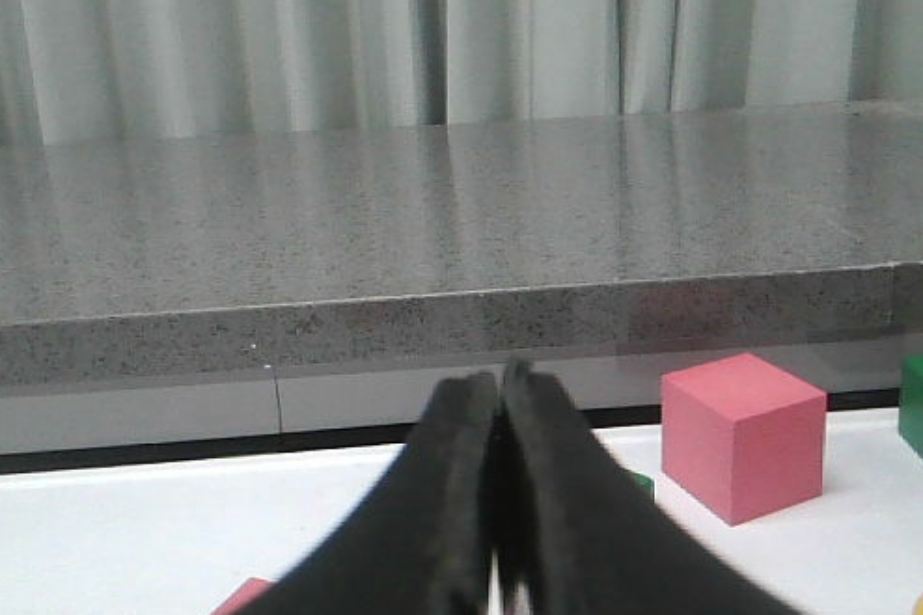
(1) Is the pink cube located at [741, 422] narrow enough for a parallel gripper with a 0.04 m stroke?
Solution: no
(2) which way should the pink cube located at [741, 422] move sideways to be horizontally centered in the image? one word please.
Solution: left
